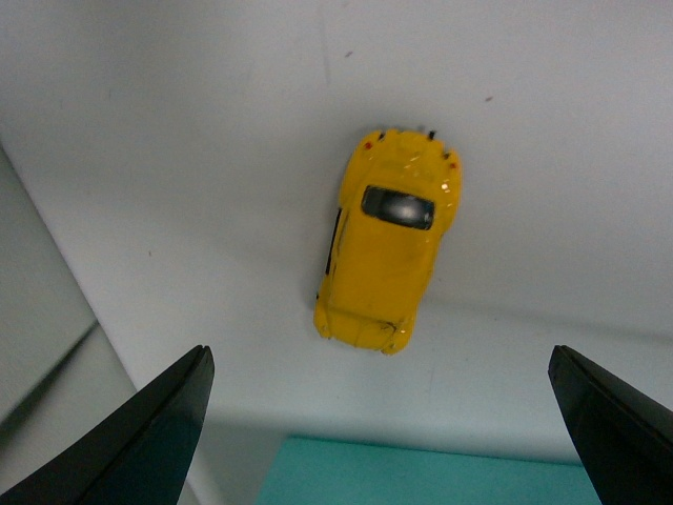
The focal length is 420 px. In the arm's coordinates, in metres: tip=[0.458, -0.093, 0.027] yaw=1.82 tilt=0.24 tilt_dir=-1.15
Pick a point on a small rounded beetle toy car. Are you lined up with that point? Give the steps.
Small rounded beetle toy car: pixel (401, 186)
Going straight down, the gripper lands at: (399, 231)
Error right in the image: about -0.002 m
Error up in the image: about 0.013 m
Image right, in the arm's axes = (cos(yaw), sin(yaw)) = (cos(1.82), sin(1.82)) = (-0.247, 0.969)
Image up, in the arm's axes = (-sin(yaw), cos(yaw)) = (-0.969, -0.247)
Move = error right * image right + error up * image up = -0.002 * (-0.247, 0.969) + 0.013 * (-0.969, -0.247) = (-0.012, -0.005) m
Target = tip + move = (0.458, -0.093) + (-0.012, -0.005) = (0.446, -0.098) m
Length of the move = sqrt((-0.012)^2 + (-0.005)^2) = 0.013 m
Lined up (within 0.02 m)? 0.013 < 0.02, so yes
